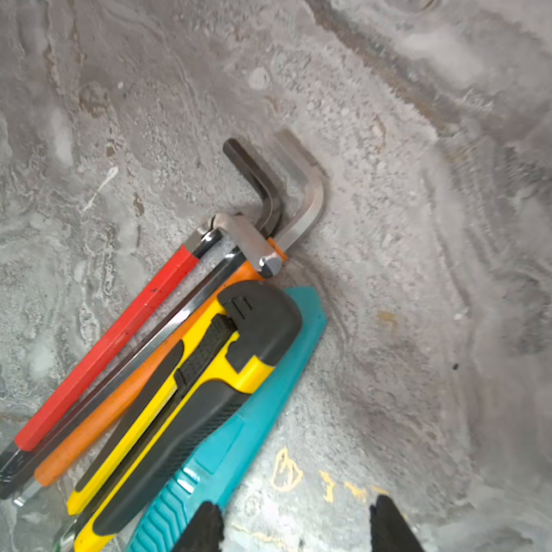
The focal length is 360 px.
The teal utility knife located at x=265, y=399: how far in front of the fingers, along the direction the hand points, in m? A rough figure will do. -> 0.06
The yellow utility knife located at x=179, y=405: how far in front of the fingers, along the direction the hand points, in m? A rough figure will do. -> 0.05
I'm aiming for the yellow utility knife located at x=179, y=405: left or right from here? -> left
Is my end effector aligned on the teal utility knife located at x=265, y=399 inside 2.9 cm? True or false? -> True
